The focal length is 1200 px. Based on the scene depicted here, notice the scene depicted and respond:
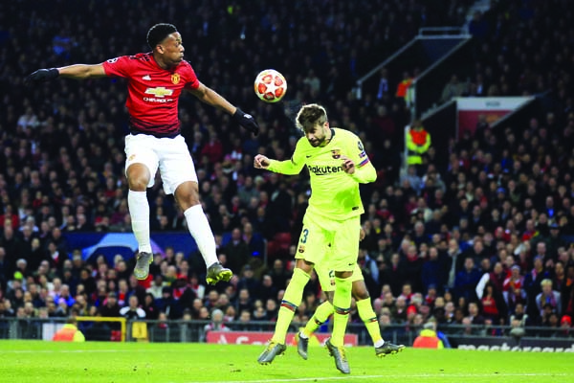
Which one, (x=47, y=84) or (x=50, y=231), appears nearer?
(x=50, y=231)

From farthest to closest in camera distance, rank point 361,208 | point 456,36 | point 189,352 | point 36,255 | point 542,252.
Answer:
point 456,36 → point 36,255 → point 542,252 → point 189,352 → point 361,208

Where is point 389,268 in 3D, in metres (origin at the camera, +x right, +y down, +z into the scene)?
(1.95, 1.46, 22.83)

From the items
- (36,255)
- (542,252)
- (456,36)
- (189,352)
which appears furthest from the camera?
(456,36)

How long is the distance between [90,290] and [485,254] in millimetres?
8052

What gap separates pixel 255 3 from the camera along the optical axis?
1373 inches

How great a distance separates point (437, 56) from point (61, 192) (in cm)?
1021

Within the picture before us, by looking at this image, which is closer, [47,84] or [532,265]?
[532,265]

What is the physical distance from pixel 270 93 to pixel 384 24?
60.1ft

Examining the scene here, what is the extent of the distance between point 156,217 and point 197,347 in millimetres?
8270

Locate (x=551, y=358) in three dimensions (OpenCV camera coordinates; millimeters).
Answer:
(3612, 2280, 16406)

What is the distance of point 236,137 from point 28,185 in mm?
5197

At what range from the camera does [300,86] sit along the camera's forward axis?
30391 mm

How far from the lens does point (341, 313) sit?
511 inches

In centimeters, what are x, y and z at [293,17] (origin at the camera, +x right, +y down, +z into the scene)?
(17, -486, 3362)

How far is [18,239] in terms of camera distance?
26.2 meters

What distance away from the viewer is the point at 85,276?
24672mm

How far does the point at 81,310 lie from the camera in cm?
2347

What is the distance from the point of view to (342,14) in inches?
1302

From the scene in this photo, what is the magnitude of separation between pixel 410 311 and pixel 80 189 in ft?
34.5

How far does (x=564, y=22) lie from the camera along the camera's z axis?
2817 centimetres

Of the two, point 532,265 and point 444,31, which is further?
point 444,31

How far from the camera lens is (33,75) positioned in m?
11.8
